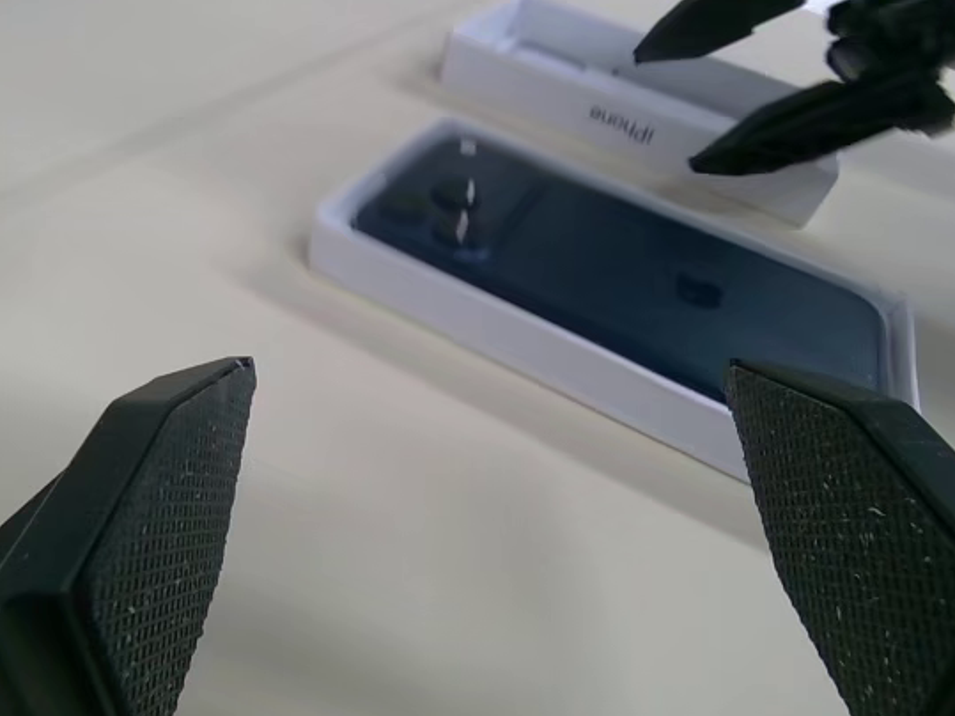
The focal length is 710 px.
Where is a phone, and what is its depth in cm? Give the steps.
Pixel: (670, 296)
Opposite edges: (389, 182), (885, 387)
Apparent span = √((885 - 389)² + (387 - 182)²) = 537 px
True span ≈ 15.5 cm
Depth = focal length × true span / apparent span = 710 × 15.5 / 537 = 20.5 cm
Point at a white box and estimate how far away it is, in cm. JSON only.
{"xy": [580, 369], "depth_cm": 18.7}
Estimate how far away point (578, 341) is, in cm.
18.3
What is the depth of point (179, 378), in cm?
8.6
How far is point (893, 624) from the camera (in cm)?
6.6
